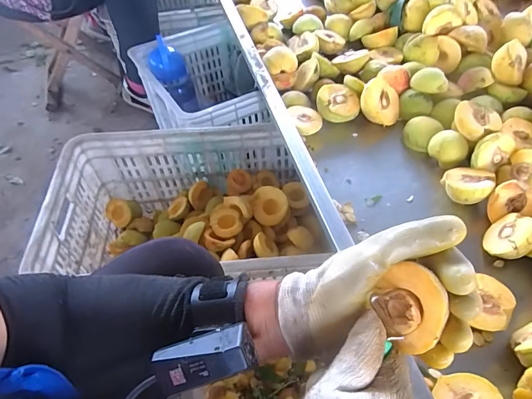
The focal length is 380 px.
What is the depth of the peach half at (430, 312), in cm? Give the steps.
Edges: (397, 263), (434, 347)
Actual size: about 6.4 cm
Size in pixels = sqrt((434 - 397)^2 + (347 - 263)^2) = 92 px
Distance from the camera = focal length * actual size / size in pixels = 380 * 6.4 / 92 = 26.4 cm
